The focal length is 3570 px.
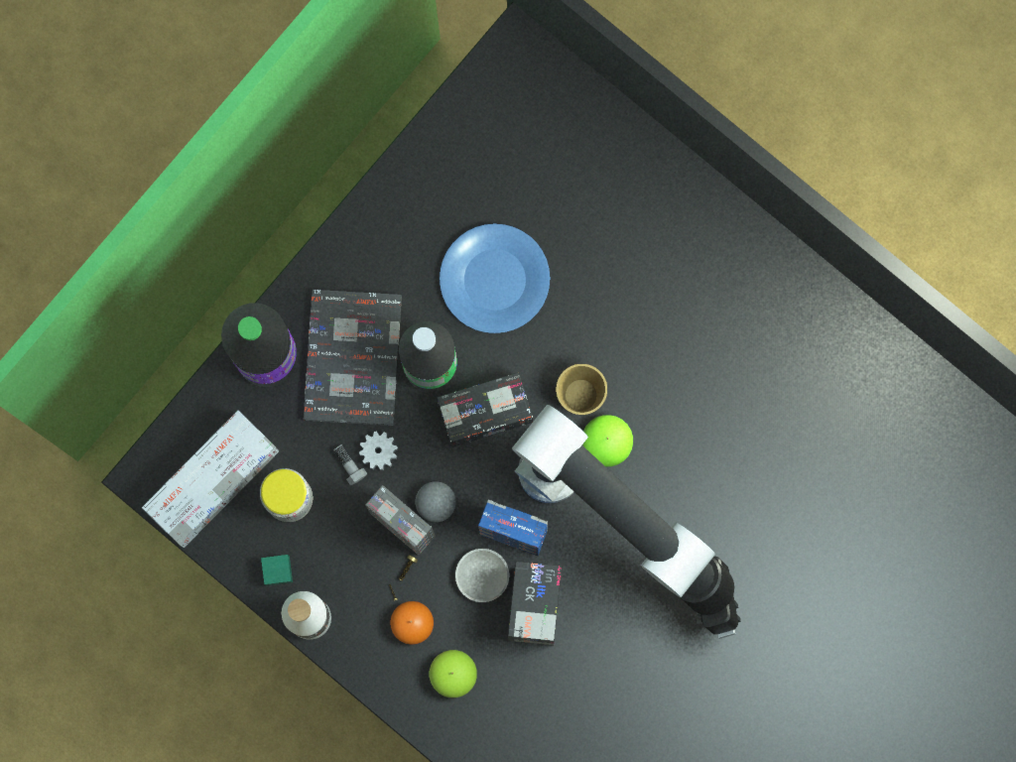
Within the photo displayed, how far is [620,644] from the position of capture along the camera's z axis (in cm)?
499.0

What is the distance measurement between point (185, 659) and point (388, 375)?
1035mm

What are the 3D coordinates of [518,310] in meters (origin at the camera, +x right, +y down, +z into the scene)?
(0.015, -0.100, 5.034)

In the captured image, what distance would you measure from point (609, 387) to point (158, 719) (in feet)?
4.007

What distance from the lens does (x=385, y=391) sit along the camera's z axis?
5013mm

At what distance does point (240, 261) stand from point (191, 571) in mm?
516

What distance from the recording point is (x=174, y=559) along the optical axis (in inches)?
231.70

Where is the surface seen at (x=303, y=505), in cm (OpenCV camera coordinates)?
(-28.2, 17.1, 491.5)

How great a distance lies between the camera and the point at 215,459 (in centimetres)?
495.0

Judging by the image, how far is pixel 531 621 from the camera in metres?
4.842

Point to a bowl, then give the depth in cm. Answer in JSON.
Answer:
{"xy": [482, 574], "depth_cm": 499.8}

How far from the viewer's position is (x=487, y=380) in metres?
5.033

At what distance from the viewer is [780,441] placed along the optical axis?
5.020 m

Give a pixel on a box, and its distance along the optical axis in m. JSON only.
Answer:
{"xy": [513, 527], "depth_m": 4.834}

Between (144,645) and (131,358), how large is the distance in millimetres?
518

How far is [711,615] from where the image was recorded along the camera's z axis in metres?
4.806
